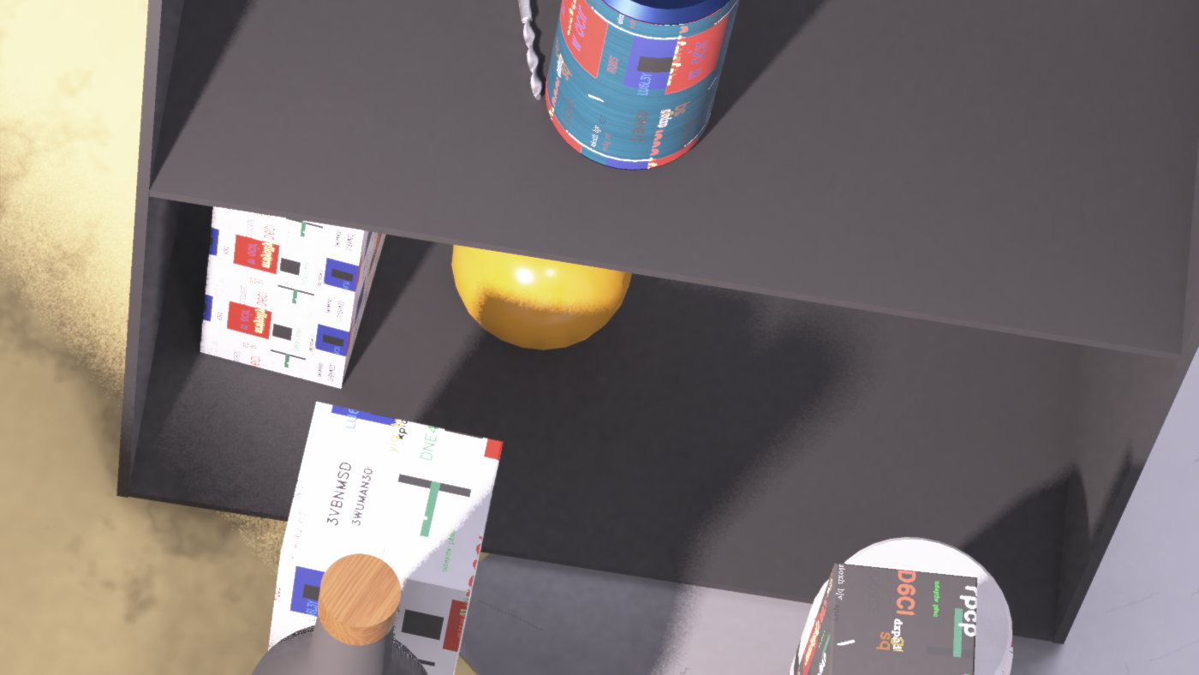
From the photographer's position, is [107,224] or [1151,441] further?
[107,224]

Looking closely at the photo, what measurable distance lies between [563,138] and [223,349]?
29.9 cm

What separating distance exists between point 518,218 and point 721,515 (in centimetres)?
29.7

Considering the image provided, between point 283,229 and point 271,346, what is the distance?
0.355ft

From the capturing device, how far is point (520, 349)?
2.394 m

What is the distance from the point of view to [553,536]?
235.5 centimetres

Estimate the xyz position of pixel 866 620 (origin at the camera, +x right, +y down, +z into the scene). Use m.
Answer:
(0.100, 0.106, 2.027)

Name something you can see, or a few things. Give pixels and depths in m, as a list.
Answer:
- box (392, 517): 2.140 m

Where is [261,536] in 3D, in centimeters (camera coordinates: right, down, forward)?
(-14.7, 8.6, 234.8)

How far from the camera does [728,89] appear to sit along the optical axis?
7.047 ft

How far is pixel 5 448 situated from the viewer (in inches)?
92.69

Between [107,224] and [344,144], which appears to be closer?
[344,144]

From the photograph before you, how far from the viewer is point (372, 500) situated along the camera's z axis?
7.029 feet

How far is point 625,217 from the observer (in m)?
2.117

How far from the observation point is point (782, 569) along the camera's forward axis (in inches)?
92.88

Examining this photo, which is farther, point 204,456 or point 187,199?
point 204,456

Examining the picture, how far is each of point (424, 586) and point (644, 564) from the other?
9.34 inches

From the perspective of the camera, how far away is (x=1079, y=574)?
2.310m
